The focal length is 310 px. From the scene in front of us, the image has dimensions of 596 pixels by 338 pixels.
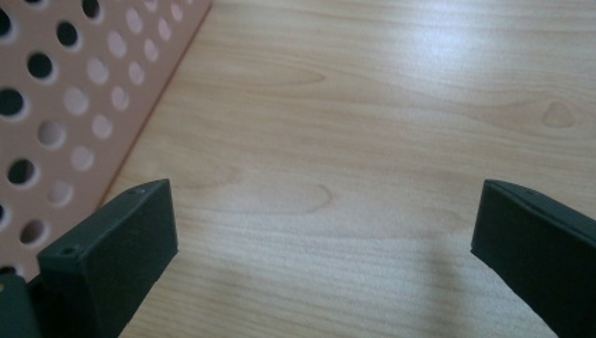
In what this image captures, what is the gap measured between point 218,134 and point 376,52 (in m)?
0.092

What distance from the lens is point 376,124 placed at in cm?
13.9

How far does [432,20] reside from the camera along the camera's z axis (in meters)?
0.170

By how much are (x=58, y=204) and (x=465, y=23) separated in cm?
20.9

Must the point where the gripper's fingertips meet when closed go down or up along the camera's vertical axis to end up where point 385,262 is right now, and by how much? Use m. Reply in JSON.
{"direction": "down", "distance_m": 0.027}

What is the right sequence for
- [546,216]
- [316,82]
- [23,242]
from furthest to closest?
1. [316,82]
2. [23,242]
3. [546,216]

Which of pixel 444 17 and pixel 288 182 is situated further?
pixel 444 17

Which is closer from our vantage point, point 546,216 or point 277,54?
point 546,216

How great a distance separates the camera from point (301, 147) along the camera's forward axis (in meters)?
0.137

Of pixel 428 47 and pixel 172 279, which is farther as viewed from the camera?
pixel 428 47

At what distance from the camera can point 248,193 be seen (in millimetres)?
128

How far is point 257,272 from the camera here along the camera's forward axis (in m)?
0.112

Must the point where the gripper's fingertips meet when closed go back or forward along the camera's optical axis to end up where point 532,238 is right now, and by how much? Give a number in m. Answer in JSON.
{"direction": "back", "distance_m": 0.046}

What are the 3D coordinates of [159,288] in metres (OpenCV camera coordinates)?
(-0.051, 0.044, 0.113)

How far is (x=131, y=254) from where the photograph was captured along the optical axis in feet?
0.214

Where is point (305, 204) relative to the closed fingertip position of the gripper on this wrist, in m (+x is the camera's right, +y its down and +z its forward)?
(-0.005, 0.008, 0.011)

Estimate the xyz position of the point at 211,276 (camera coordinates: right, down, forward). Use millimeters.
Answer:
(-32, 40, 113)

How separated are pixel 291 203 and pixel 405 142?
56 millimetres

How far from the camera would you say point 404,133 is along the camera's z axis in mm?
136

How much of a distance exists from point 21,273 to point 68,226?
0.065ft

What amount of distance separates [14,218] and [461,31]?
8.23 inches

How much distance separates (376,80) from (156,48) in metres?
0.108

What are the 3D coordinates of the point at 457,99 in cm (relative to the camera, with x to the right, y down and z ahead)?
(7.5, -3.2, 14.2)

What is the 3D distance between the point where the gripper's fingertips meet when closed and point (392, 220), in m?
0.031

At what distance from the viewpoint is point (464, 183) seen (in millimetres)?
122

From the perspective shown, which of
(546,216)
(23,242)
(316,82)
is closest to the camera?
(546,216)

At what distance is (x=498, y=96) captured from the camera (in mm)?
140
